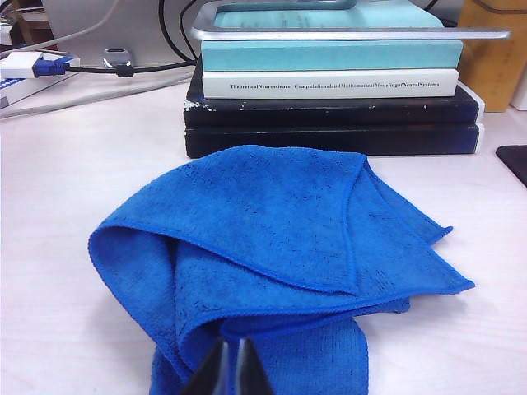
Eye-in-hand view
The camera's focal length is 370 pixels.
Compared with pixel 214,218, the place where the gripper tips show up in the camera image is lower.
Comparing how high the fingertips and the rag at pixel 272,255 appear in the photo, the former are lower.
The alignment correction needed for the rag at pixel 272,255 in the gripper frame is 9mm to the right and 68mm down.
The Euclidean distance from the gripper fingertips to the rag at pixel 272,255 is 133mm.
